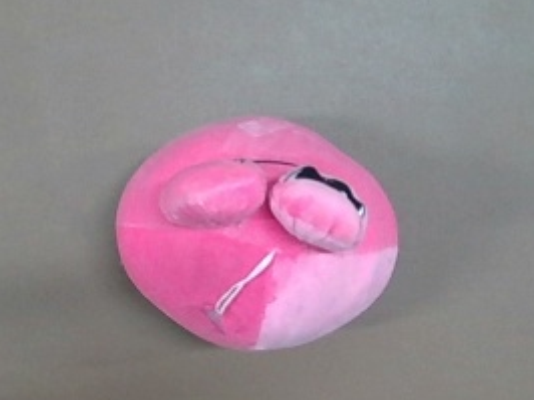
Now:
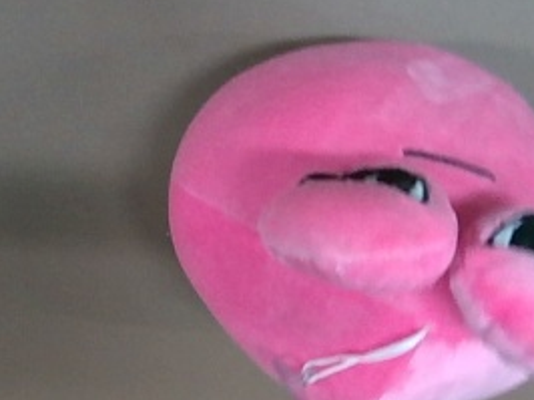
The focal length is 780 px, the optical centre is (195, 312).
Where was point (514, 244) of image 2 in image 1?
[298, 178]
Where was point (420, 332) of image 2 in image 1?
[271, 253]
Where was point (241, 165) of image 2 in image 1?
[152, 196]
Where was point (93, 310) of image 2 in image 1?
[86, 357]
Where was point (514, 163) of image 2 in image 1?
[308, 158]
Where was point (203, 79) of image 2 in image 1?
[129, 177]
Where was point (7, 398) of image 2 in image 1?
out of view
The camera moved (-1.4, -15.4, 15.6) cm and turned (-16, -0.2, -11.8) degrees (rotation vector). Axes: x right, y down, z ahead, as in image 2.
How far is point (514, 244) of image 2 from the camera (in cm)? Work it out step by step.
Match in image 1: (298, 178)
Lens distortion: small
Without the rotation = (298, 178) rotated by (16, 0.2, 11.8) degrees = (361, -35)
Parallax in y = -35 - 244 = -279 px
Pixels from centre = -35 - 312 = -347 px
Depth = (focal length × move down - pixels from centre × move ahead) / parallax = (780 × (-15.4) - (-347) × 15.6) / (-279) = (-12012 - (-5413.2)) / (-279) = -6598.8 / (-279) = 23.7 cm
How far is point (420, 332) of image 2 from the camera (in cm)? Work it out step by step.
Match in image 1: (271, 253)
Lens distortion: small
Without the rotation = (271, 253) rotated by (16, 0.2, 11.8) degrees = (313, 43)
Parallax in y = 43 - 332 = -289 px
Pixels from centre = 43 - 312 = -269 px
Depth = (focal length × move down - pixels from centre × move ahead) / parallax = (780 × (-15.4) - (-269) × 15.6) / (-289) = (-12012 - (-4196.4)) / (-289) = -7815.6 / (-289) = 27.0 cm
